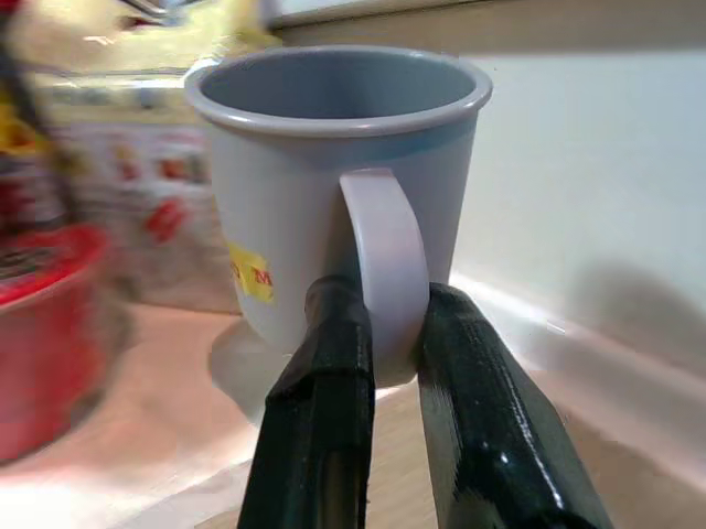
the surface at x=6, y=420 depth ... 192 mm.
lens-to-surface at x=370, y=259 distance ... 80 mm.
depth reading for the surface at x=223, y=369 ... 266 mm.
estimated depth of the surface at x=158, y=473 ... 200 mm.
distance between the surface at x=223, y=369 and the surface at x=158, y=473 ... 74 mm.
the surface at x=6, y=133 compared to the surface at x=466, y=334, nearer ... The surface at x=466, y=334.
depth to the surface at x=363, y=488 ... 60 mm.
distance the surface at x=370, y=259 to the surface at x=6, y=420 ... 201 mm.
